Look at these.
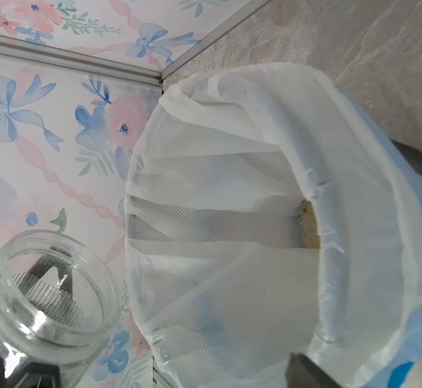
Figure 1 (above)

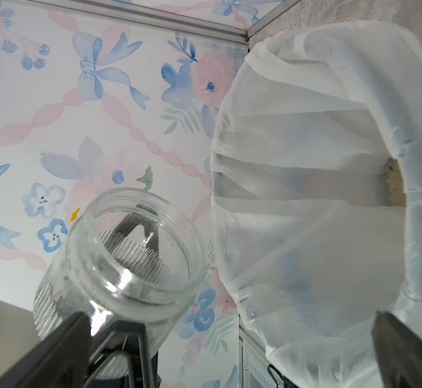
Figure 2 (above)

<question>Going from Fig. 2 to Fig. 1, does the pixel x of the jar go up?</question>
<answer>no</answer>
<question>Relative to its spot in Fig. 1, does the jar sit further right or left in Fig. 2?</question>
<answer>right</answer>
